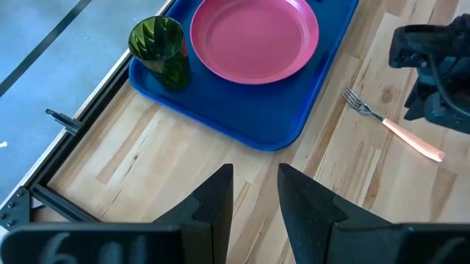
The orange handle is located 45cm from the end effector's fingertips.
